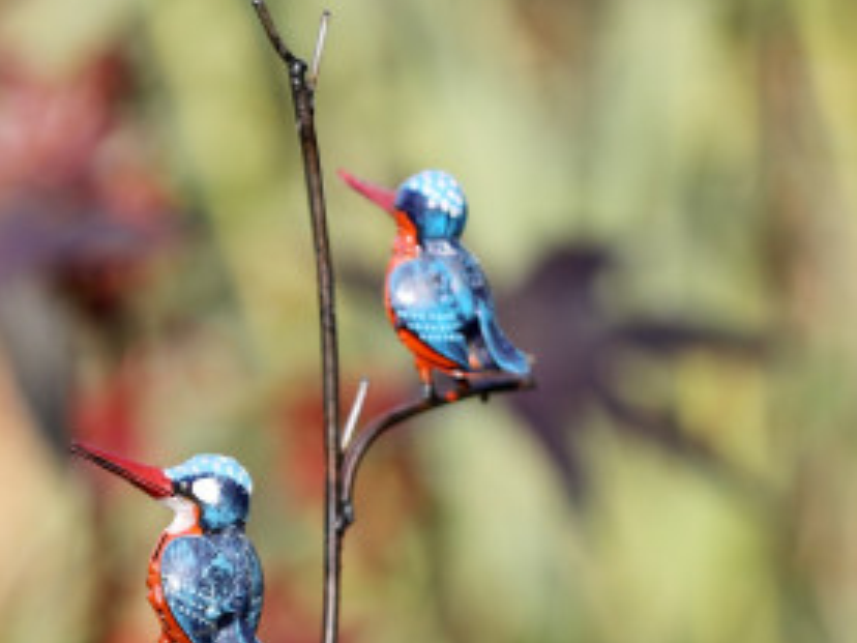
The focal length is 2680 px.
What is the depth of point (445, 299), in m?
0.895
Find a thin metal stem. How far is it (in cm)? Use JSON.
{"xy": [330, 523], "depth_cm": 85.2}
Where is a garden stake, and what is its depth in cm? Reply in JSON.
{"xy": [222, 486], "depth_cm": 87.5}
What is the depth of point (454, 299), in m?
0.895
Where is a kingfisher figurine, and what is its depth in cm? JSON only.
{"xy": [439, 284], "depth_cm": 89.6}
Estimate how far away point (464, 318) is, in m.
0.896
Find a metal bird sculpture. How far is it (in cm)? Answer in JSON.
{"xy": [200, 557], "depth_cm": 86.9}
